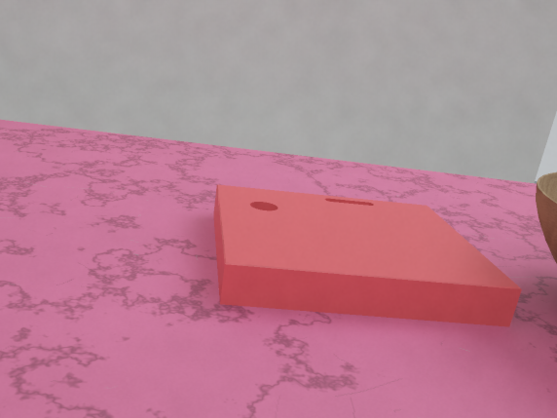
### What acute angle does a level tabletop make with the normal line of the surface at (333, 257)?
~90 degrees

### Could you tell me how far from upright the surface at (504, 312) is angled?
~0 degrees

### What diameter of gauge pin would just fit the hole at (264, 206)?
~1.4 centimetres

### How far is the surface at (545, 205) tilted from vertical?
~12 degrees

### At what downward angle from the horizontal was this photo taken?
~17 degrees

